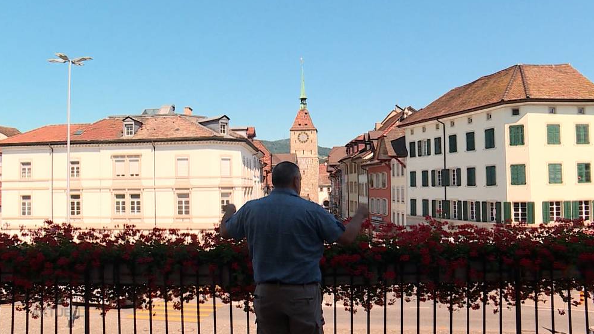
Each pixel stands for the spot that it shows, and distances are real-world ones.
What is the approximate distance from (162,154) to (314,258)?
3406 centimetres

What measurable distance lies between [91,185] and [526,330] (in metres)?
31.5

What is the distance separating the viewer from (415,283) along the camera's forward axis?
4652 millimetres

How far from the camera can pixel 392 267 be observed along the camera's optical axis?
457cm

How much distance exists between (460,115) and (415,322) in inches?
880

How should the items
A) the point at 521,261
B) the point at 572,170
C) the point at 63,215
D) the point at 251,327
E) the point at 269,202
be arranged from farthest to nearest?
the point at 63,215 > the point at 572,170 > the point at 251,327 > the point at 521,261 > the point at 269,202

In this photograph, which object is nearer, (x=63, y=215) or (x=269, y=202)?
(x=269, y=202)

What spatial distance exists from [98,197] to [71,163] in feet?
12.1

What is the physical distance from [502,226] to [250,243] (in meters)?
3.20

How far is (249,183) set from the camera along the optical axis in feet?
136

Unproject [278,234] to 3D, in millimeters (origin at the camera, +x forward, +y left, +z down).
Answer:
(3362, 131, 478)

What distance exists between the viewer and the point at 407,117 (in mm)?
46977

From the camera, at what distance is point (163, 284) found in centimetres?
464

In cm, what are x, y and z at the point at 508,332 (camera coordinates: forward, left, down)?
(1423, -631, 493)

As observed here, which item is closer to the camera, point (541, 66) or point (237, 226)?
point (237, 226)

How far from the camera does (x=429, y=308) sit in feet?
68.4

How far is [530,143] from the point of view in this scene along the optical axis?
3083 cm

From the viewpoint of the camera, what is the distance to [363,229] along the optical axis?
497cm

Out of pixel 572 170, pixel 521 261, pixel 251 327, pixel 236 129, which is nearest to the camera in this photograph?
pixel 521 261

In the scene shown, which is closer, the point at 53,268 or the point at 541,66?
the point at 53,268

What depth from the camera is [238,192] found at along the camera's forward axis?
119 ft

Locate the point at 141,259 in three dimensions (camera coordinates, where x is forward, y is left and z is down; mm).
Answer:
(4538, 1488, 887)

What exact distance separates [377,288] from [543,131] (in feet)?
101
